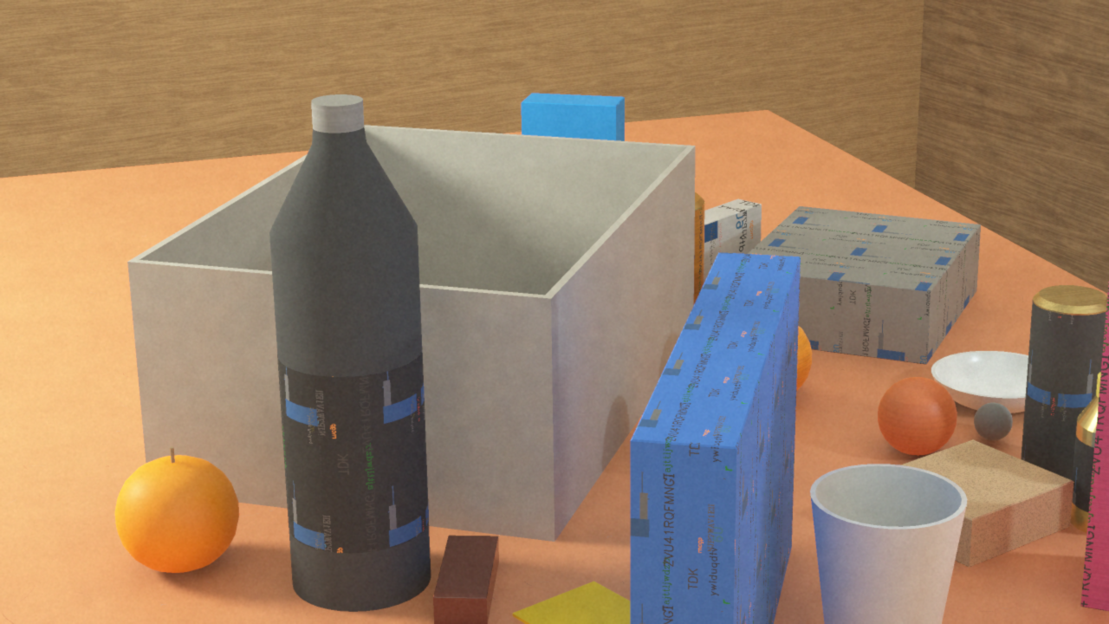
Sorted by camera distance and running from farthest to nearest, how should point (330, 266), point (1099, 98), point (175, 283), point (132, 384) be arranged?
1. point (1099, 98)
2. point (132, 384)
3. point (175, 283)
4. point (330, 266)

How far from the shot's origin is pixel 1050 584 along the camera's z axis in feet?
3.941

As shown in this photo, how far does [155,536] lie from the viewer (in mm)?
1195

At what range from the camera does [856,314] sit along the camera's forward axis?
5.170 ft

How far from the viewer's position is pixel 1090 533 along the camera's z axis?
1.155 meters

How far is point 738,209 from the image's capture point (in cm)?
175.3

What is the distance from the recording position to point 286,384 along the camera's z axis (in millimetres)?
1151

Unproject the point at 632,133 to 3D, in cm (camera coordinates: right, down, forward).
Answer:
(9.3, -21.5, 231.0)

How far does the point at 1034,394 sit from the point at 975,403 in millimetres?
121

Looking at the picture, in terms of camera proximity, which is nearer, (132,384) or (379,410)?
(379,410)

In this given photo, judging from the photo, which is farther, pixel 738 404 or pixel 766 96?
pixel 766 96

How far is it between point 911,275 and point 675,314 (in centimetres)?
20.2

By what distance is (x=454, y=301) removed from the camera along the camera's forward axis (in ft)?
4.043

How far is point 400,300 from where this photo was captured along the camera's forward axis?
113.1cm

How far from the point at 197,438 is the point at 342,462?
0.215m

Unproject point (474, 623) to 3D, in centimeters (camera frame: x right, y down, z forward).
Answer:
(-4.9, 18.9, 116.1)

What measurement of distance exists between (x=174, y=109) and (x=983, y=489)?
299.5 centimetres

